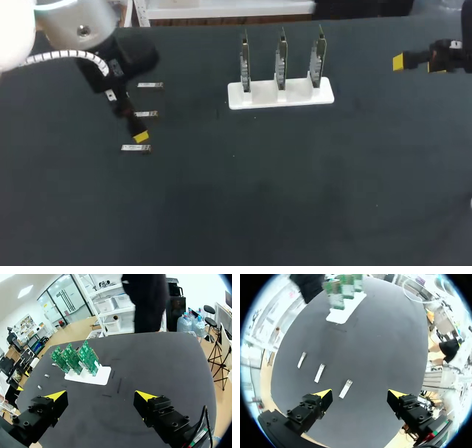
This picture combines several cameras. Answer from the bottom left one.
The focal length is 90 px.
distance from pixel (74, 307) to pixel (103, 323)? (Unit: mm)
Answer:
Approximately 2651mm.
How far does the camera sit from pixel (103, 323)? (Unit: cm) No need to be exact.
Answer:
Approximately 157cm.
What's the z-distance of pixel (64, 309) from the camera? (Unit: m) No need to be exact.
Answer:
Approximately 3.16m.
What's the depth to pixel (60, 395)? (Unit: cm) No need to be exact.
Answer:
Approximately 8cm.
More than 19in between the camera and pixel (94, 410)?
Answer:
No.
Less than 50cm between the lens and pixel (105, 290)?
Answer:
No.
